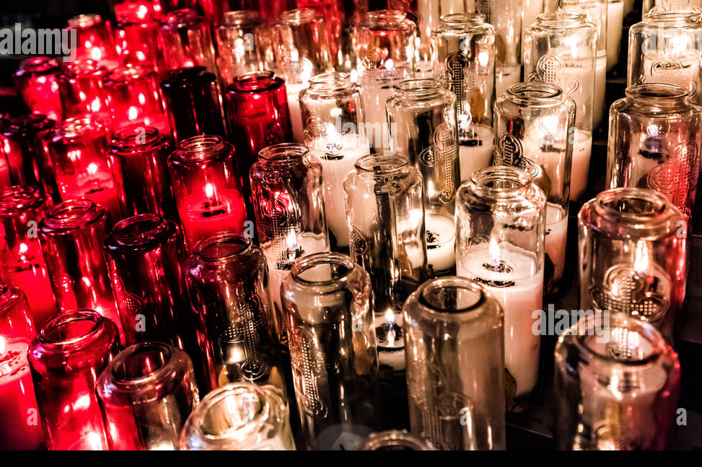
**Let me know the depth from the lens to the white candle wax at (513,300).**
54.7 centimetres.

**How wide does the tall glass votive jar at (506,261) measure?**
6.4 centimetres.

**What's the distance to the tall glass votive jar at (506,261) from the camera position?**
56.5 centimetres.

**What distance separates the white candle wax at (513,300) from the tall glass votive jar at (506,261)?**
3.1 centimetres.

